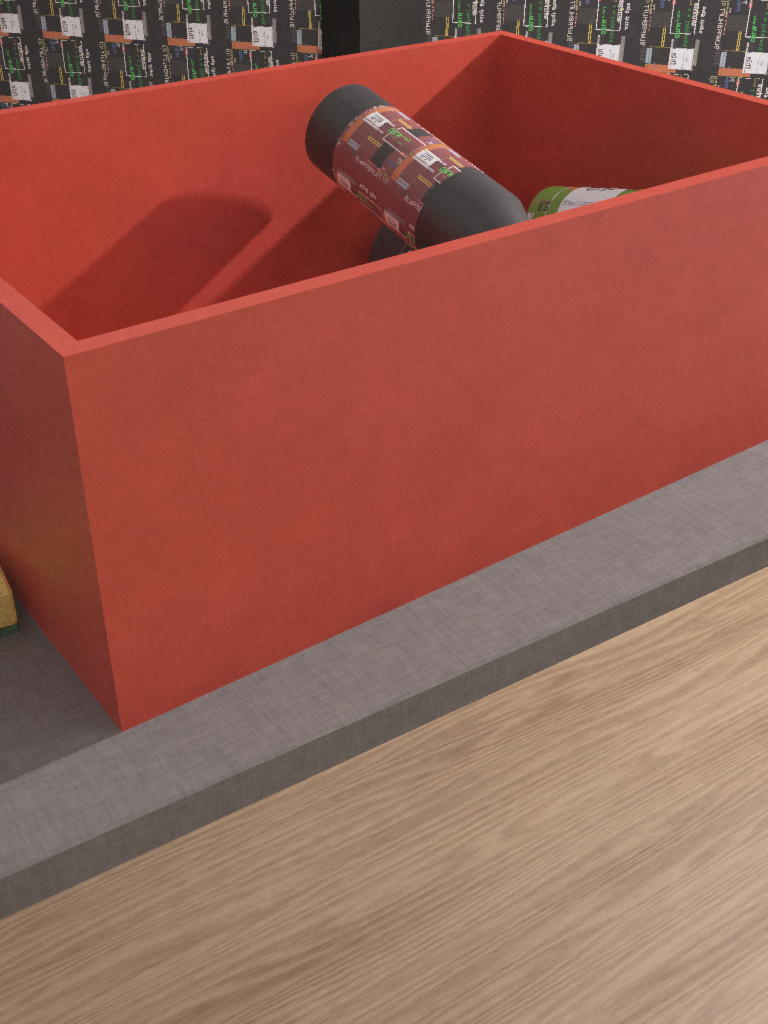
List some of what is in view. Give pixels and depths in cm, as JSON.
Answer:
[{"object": "bottle", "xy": [404, 171], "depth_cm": 88.3}]

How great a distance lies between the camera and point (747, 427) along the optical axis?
0.874 meters

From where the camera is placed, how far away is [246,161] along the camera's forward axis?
0.969m

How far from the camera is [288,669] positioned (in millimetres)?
676

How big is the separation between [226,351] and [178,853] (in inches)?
46.26

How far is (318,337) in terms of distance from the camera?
592 millimetres

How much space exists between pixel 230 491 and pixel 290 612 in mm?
98

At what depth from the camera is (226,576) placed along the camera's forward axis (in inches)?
24.69

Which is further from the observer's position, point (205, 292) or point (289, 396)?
point (205, 292)

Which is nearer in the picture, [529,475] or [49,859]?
[49,859]

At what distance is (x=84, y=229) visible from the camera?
0.911m

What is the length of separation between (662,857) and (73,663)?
113.6 centimetres

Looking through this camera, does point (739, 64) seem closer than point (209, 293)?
No

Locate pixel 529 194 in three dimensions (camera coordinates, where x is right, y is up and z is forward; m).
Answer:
(0.135, 0.295, 1.103)

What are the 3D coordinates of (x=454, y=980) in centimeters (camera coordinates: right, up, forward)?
(8.5, -56.4, 143.1)

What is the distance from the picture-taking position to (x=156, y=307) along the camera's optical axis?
3.214 ft

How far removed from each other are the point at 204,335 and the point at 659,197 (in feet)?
1.000

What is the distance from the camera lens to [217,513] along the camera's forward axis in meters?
0.604
